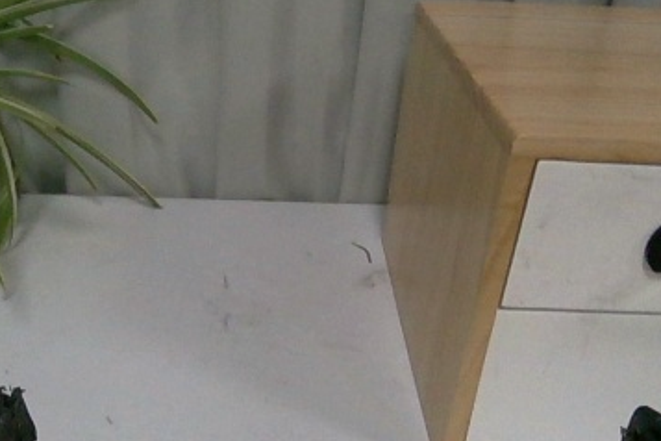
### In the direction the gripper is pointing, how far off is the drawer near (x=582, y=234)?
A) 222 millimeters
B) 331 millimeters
A

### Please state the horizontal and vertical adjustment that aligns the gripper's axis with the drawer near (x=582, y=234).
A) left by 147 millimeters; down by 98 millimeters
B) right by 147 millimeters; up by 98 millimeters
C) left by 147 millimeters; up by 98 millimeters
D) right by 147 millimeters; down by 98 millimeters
D

